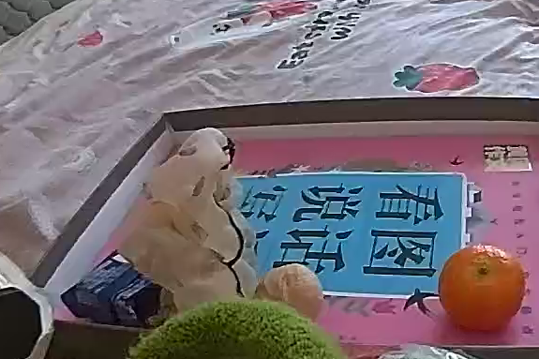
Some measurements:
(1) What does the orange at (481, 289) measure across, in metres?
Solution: It's about 0.039 metres across.
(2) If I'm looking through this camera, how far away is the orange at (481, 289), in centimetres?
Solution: 24.5 centimetres or so.
